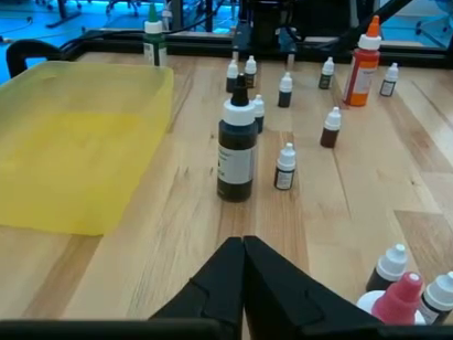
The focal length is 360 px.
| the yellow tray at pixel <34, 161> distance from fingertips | 36.1 cm |
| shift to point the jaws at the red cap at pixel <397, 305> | 8.7 cm right and 6.3 cm down |
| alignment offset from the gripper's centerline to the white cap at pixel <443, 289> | 13.5 cm right and 7.7 cm down |
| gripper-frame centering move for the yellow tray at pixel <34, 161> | 21.0 cm left and 4.9 cm down |
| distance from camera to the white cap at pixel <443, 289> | 22.1 cm |
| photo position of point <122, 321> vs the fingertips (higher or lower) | lower |
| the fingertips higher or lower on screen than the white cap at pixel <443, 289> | higher |
